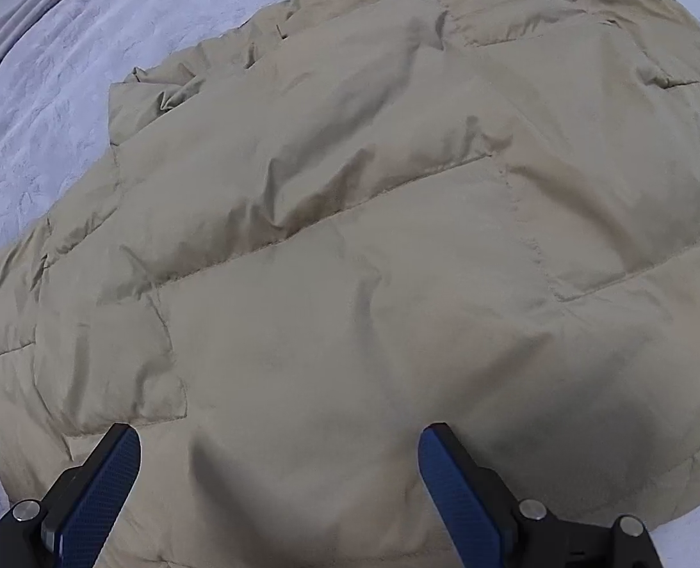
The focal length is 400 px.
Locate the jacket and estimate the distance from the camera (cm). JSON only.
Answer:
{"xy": [385, 240], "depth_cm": 13.1}

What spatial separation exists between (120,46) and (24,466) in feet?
1.304

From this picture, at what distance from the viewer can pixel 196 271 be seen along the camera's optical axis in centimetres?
15.1

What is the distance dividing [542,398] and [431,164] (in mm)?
83

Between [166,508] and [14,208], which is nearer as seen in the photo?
[166,508]

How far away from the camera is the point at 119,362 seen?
150 mm

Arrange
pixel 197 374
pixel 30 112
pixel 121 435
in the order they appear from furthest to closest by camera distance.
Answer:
pixel 30 112
pixel 197 374
pixel 121 435

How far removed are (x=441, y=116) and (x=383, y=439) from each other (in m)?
0.111

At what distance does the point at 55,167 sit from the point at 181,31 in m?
0.175

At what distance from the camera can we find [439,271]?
12.0 centimetres

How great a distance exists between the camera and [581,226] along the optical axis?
4.52 inches

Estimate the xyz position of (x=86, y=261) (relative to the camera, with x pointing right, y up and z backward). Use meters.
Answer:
(-0.132, 0.014, -0.170)

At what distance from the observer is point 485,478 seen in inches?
3.30

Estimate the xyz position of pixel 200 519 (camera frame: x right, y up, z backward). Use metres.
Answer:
(-0.056, -0.092, -0.128)

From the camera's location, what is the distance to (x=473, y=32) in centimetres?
14.3

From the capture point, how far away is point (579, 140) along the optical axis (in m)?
0.116

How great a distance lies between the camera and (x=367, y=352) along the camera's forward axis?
12.1cm

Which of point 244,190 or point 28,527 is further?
point 244,190
